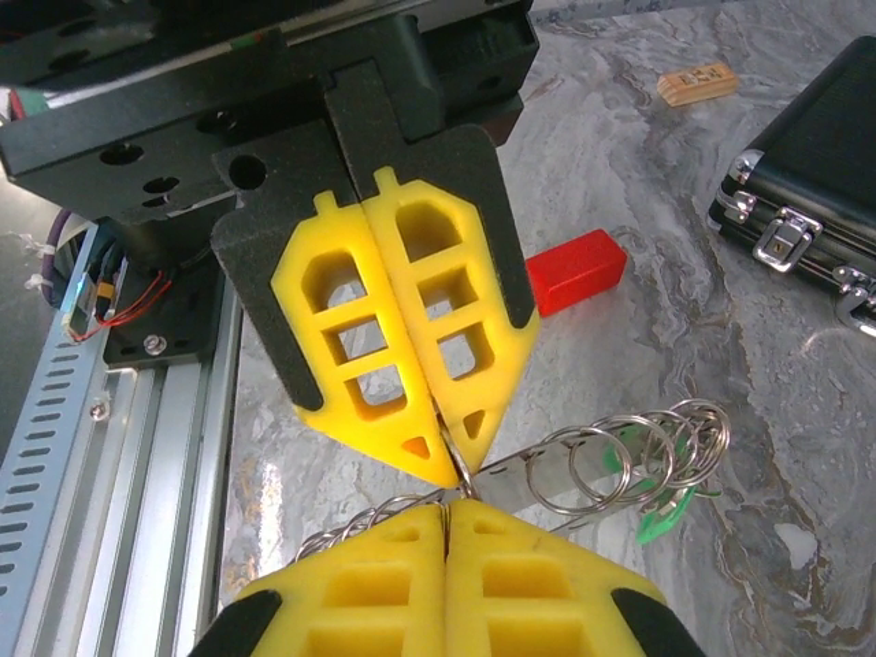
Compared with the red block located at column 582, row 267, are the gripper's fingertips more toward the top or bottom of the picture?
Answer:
Bottom
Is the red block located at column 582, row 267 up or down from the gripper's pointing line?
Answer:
Down
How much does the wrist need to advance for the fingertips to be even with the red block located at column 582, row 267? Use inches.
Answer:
9.8 inches
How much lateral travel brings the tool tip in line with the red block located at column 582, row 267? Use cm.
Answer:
Right by 8.9 centimeters
